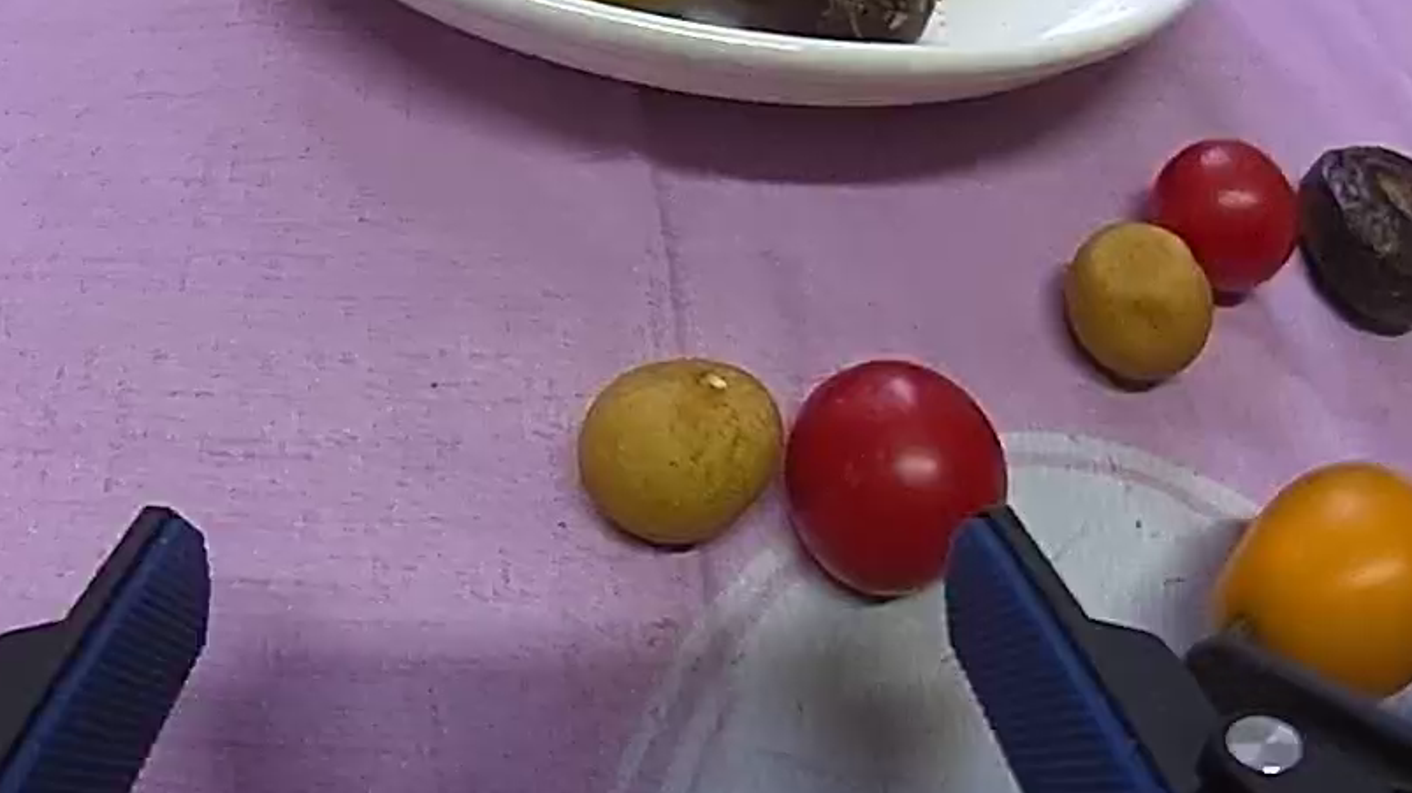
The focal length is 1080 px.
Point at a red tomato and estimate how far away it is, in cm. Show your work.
Position in the image: (894, 475)
Opposite edges: (813, 560), (956, 384)
Size in the image = sqrt((956 - 813)**2 + (560 - 384)**2) = 227 px
True size ~ 3.1 cm
Distance = focal length * true size / size in the image = 1080 * 3.1 / 227 = 14.7 cm
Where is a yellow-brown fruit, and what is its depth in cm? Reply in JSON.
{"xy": [684, 449], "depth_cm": 13.8}
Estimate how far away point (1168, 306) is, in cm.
15.9
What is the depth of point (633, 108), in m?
0.199
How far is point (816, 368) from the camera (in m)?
0.169
